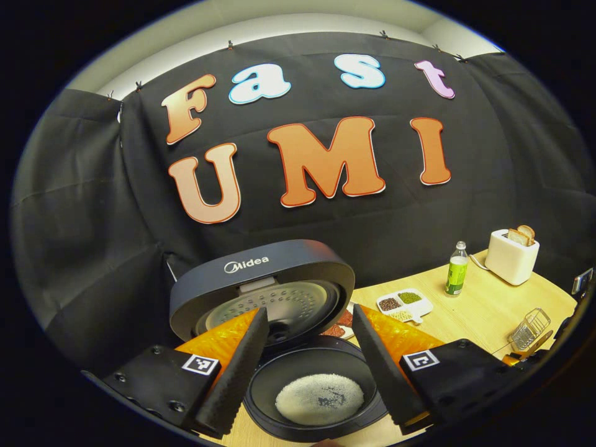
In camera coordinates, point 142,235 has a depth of 0.703 metres.
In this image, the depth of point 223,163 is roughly 0.652 metres.
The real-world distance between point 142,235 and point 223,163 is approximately 0.539 metres.
